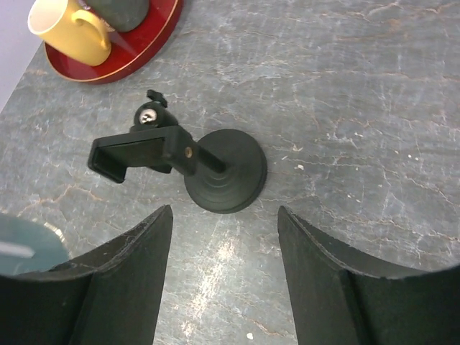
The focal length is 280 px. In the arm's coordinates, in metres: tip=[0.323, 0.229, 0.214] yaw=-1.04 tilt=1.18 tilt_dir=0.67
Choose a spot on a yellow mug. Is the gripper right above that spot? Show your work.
Yellow mug: at (72, 32)
Going straight down, the gripper lands at: (282, 237)
Error right in the picture ≈ -0.283 m
Error up in the picture ≈ 0.305 m
Picture right, in the arm's axes = (cos(yaw), sin(yaw)) = (cos(-1.04), sin(-1.04)) = (0.506, -0.862)
Picture up, in the arm's axes = (-sin(yaw), cos(yaw)) = (0.862, 0.506)
Move = error right · picture right + error up · picture up = -0.283 · (0.506, -0.862) + 0.305 · (0.862, 0.506) = (0.120, 0.398) m
New position = tip + move = (0.323, 0.229) + (0.120, 0.398) = (0.443, 0.627) m
Distance to move = √(0.120² + 0.398²) = 0.416 m
Lined up (within 0.02 m)? 0.416 ≥ 0.02, so no
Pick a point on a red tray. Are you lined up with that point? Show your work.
Red tray: at (136, 50)
Going straight down, the gripper lands at: (282, 237)
Error right in the picture ≈ -0.226 m
Error up in the picture ≈ 0.318 m
Picture right, in the arm's axes = (cos(yaw), sin(yaw)) = (cos(-1.04), sin(-1.04)) = (0.506, -0.862)
Picture up, in the arm's axes = (-sin(yaw), cos(yaw)) = (0.862, 0.506)
Move = error right · picture right + error up · picture up = -0.226 · (0.506, -0.862) + 0.318 · (0.862, 0.506) = (0.160, 0.356) m
New position = tip + move = (0.323, 0.229) + (0.160, 0.356) = (0.483, 0.585) m
Distance to move = √(0.160² + 0.356²) = 0.390 m
Lined up (within 0.02 m)? 0.390 ≥ 0.02, so no
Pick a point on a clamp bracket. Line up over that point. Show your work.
Clamp bracket: at (133, 154)
Going straight down, the gripper lands at: (282, 237)
Error right in the picture ≈ -0.077 m
Error up in the picture ≈ 0.049 m
Picture right, in the arm's axes = (cos(yaw), sin(yaw)) = (cos(-1.04), sin(-1.04)) = (0.506, -0.862)
Picture up, in the arm's axes = (-sin(yaw), cos(yaw)) = (0.862, 0.506)
Move = error right · picture right + error up · picture up = -0.077 · (0.506, -0.862) + 0.049 · (0.862, 0.506) = (0.003, 0.091) m
New position = tip + move = (0.323, 0.229) + (0.003, 0.091) = (0.326, 0.320) m
Distance to move = √(0.003² + 0.091²) = 0.091 m
Lined up to begin with (within 0.02 m)? 0.091 ≥ 0.02, so no
